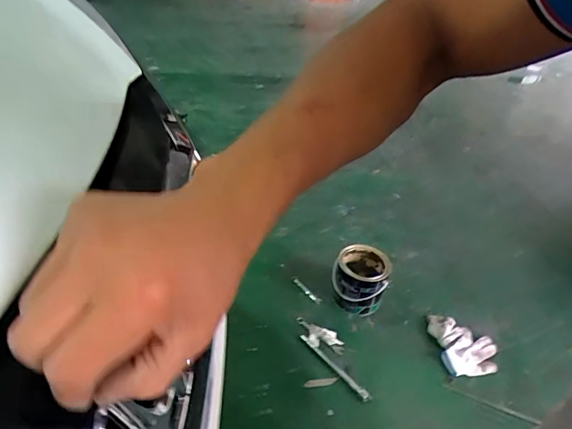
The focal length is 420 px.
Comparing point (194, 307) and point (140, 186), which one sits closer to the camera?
point (194, 307)

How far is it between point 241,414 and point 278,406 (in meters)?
0.10

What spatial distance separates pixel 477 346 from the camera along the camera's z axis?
4.084 feet

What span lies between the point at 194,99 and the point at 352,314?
165.0 cm

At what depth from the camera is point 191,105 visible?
7.677 feet

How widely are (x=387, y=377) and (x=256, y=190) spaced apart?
1.08 meters

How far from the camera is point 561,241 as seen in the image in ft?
6.16

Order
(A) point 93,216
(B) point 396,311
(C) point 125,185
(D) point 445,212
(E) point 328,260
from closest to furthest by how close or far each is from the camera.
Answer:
1. (A) point 93,216
2. (C) point 125,185
3. (B) point 396,311
4. (E) point 328,260
5. (D) point 445,212

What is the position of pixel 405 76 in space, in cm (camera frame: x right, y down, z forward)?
(8.5, -9.9, 30.1)

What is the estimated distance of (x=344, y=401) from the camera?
1.09 m

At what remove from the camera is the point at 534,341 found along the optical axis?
51.52 inches

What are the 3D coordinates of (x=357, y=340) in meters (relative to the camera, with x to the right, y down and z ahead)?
(0.213, 0.378, 1.261)

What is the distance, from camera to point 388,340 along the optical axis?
4.173ft

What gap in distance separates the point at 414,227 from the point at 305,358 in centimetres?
90.6

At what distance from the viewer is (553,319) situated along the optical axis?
1391 mm

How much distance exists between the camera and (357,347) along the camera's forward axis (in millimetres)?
1244

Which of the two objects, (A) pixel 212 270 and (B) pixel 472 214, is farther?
(B) pixel 472 214

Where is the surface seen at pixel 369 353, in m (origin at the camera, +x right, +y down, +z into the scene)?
(0.245, 0.406, 1.232)

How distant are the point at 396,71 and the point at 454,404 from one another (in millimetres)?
1068

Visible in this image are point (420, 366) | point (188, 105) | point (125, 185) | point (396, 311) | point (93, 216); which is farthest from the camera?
point (188, 105)

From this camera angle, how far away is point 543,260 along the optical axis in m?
1.79

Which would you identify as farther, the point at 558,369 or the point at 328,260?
the point at 328,260

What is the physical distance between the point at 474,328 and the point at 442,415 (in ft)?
1.10
